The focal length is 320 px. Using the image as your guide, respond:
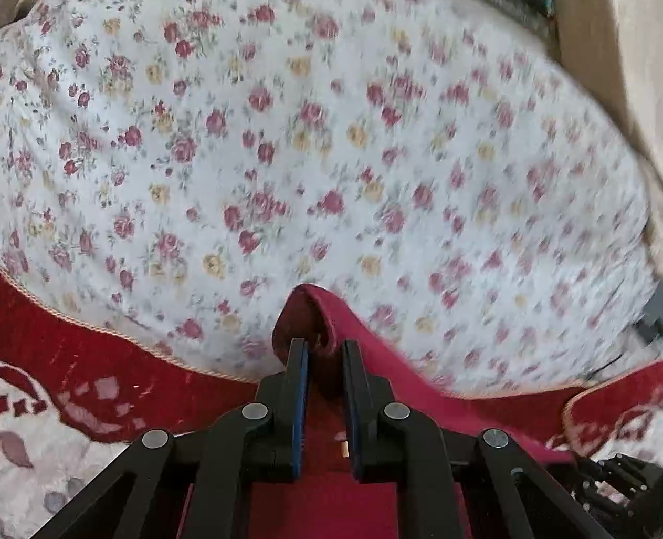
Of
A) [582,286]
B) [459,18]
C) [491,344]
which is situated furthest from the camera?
[582,286]

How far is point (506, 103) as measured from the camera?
1.135ft

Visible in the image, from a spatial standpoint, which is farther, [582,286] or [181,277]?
[582,286]

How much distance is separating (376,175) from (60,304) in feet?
1.375

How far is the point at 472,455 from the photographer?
2.60 inches

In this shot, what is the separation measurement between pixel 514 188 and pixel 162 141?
17.88 inches

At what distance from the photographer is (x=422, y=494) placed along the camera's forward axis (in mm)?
51

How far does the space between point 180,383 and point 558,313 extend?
1.899 feet

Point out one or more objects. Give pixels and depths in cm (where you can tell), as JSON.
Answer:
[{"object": "red garment", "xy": [321, 534]}, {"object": "beige curtain", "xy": [641, 87]}, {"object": "red-bordered patterned blanket", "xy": [64, 350], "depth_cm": 27.1}, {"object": "flowered quilt", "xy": [305, 151], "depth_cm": 32.8}]

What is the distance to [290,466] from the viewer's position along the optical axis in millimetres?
66

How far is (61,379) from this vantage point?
0.806 ft

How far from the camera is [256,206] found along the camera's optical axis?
1.089 ft

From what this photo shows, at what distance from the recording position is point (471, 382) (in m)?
0.420

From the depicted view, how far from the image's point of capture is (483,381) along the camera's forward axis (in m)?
0.424

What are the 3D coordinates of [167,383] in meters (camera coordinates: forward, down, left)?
(0.311, 0.127, 0.182)

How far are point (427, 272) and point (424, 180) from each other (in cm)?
11.0

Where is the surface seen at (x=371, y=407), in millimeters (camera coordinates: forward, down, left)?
(82, 37, -11)

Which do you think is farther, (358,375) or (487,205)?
(487,205)
